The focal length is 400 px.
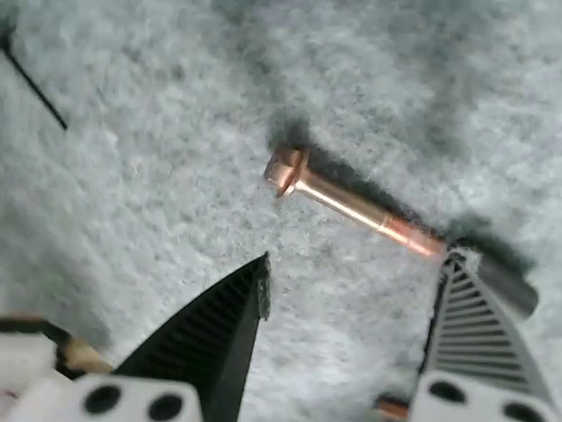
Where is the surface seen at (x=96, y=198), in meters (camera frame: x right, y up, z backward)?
(-0.085, 0.006, -0.181)

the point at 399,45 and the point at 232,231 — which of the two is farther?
the point at 232,231

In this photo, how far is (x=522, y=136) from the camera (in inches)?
5.46

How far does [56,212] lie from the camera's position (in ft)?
0.621

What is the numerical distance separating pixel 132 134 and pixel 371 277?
120mm

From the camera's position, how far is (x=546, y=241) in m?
0.157

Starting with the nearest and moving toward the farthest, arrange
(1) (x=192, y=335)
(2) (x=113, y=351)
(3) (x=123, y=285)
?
1. (1) (x=192, y=335)
2. (3) (x=123, y=285)
3. (2) (x=113, y=351)

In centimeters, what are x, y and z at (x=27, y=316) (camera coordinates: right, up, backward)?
(-14.9, -6.1, -23.2)

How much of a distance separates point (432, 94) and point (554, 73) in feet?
0.124

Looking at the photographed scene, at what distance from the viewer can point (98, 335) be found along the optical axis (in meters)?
0.231

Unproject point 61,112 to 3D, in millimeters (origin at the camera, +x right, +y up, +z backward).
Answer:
(-90, 40, -162)

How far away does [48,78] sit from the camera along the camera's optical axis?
156 millimetres

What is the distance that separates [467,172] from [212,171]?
0.326ft

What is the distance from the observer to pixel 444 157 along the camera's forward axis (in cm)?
14.7

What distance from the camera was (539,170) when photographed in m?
0.144

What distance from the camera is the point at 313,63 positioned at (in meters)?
0.138

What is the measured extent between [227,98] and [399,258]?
98 mm

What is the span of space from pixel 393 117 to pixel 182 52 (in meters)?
0.079

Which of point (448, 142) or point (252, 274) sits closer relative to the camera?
point (252, 274)

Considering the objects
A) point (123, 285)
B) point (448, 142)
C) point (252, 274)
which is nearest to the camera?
point (252, 274)

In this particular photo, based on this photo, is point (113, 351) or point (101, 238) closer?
point (101, 238)

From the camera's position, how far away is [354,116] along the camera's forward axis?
144 mm

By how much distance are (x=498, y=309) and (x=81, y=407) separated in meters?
0.092
